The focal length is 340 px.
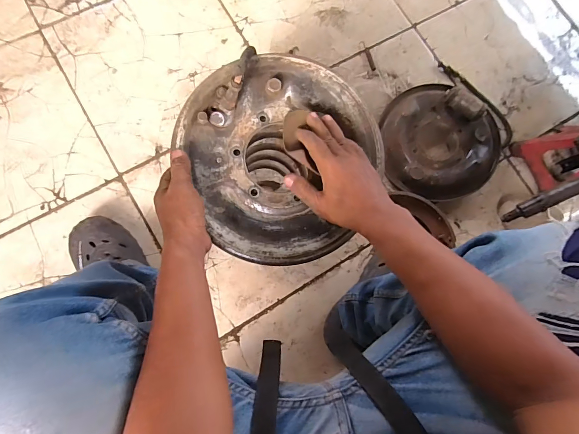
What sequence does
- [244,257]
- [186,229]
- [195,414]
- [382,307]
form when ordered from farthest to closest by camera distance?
[382,307]
[244,257]
[186,229]
[195,414]

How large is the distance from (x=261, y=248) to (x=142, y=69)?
591 millimetres

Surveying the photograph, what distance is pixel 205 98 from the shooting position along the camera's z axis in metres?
0.43

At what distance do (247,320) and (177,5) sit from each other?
0.75 meters

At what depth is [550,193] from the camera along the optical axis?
56.2 centimetres

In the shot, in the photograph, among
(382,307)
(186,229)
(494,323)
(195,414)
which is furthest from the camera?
(382,307)

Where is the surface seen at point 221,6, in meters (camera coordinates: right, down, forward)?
(-0.165, -0.507, 0.809)

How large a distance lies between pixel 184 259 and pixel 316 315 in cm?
43.2

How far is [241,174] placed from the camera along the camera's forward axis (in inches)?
17.23

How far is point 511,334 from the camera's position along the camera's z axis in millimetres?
295

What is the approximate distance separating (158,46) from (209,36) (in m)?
0.12

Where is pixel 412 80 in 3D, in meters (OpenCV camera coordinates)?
(0.298, -0.335, 0.846)

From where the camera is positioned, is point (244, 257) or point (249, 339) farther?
point (249, 339)

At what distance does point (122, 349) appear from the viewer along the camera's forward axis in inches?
11.97

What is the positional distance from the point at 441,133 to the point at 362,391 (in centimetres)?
66.3

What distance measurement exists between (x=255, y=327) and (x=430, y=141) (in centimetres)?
60.5

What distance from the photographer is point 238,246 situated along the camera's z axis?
42.5 cm

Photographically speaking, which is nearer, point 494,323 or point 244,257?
point 494,323

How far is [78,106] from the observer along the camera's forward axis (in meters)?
0.73

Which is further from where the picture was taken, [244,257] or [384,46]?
[384,46]

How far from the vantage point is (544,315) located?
0.34 meters

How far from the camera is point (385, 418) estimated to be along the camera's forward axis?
1.166 feet

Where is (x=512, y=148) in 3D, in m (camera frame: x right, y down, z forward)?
(0.535, -0.165, 0.845)
